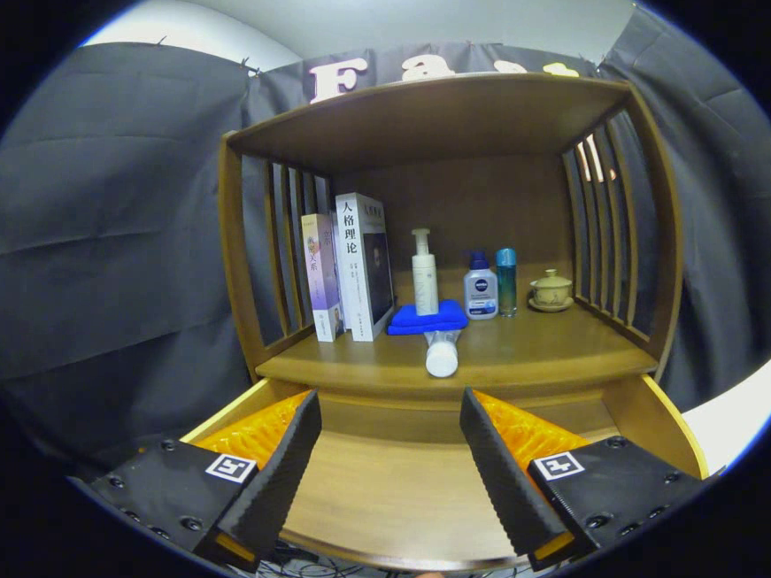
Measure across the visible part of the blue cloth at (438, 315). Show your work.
Actual size ≈ 12.5 cm
Edges: (391, 321), (464, 313)
Size in pixels = √((464 - 391)² + (321 - 313)²) = 73 px
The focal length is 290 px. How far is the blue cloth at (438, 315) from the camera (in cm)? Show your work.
Depth = focal length × actual size / size in pixels = 290 × 12.5 / 73 = 49.7 cm
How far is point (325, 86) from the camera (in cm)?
101.2
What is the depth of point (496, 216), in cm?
57.0
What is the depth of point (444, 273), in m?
0.615
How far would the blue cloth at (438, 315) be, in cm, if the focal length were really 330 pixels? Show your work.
Depth = focal length × actual size / size in pixels = 330 × 12.5 / 73 = 56.5 cm
